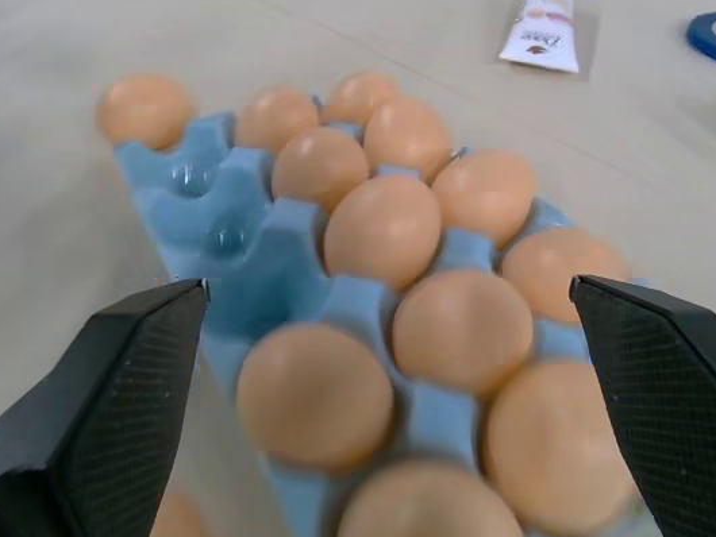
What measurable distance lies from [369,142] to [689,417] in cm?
20.0

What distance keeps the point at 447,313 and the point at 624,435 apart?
82mm

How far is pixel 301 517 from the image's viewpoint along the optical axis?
0.421ft

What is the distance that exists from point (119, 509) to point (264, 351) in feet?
0.28

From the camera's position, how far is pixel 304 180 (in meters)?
0.22

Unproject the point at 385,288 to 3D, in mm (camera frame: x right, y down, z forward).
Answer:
(9, 6, 179)

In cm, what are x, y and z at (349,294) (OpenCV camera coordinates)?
(-0.3, 0.9, 17.5)

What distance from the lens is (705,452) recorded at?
65 millimetres

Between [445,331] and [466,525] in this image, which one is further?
[445,331]

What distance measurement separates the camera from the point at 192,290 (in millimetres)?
98

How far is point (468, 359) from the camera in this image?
158mm

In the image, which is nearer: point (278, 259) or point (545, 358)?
point (545, 358)

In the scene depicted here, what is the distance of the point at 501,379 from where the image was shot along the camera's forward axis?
15.6 cm

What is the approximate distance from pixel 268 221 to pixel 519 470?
0.406ft

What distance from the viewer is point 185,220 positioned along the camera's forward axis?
218mm

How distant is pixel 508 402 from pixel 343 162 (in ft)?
0.39

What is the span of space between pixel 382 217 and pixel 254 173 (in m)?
0.07

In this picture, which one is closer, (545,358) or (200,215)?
(545,358)

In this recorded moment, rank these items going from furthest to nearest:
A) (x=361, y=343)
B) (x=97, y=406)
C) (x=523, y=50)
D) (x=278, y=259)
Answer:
(x=523, y=50)
(x=278, y=259)
(x=361, y=343)
(x=97, y=406)

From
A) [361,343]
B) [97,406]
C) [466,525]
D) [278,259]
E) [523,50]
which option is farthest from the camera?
[523,50]

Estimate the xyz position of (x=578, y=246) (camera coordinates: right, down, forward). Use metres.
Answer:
(0.077, -0.008, 0.184)

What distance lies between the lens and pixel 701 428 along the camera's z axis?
0.215 ft

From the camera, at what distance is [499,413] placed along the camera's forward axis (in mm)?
146
